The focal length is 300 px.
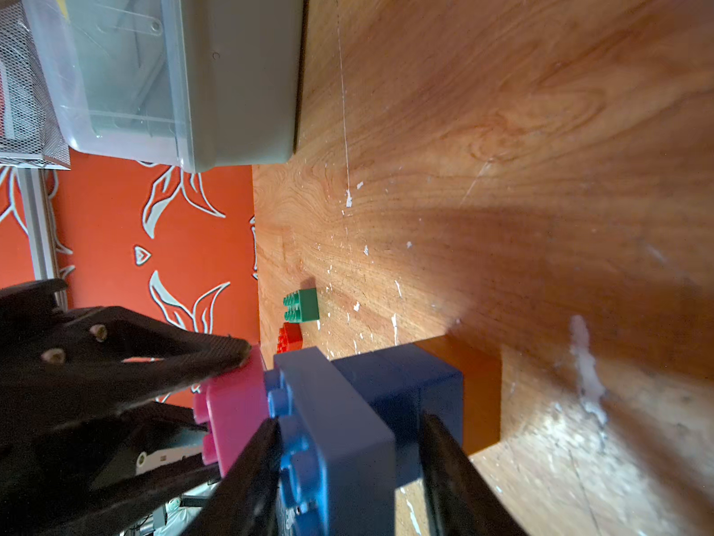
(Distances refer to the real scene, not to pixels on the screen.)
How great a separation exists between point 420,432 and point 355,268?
139mm

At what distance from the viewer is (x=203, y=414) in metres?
0.12

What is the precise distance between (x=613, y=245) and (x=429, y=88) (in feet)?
0.33

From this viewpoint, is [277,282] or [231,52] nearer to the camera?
[231,52]

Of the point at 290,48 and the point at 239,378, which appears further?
the point at 290,48

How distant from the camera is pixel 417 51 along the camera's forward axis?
0.15 meters

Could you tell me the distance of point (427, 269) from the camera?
150mm

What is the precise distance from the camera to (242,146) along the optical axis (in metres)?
0.32

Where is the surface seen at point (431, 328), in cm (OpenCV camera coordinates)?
(3.7, 2.8, 15.1)

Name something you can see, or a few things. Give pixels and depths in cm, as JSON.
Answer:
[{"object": "brown brick", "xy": [480, 395], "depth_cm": 11.2}, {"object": "darker blue brick", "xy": [398, 385], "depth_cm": 10.0}]

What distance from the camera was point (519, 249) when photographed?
0.10m

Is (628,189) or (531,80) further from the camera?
(531,80)

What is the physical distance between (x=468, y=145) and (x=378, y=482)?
4.47 inches

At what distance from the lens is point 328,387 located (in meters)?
0.10

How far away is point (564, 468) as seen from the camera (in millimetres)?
97

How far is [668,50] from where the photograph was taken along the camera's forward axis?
68mm

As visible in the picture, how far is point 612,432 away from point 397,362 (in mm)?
64

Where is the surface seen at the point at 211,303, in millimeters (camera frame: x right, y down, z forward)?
(-366, 81, 745)
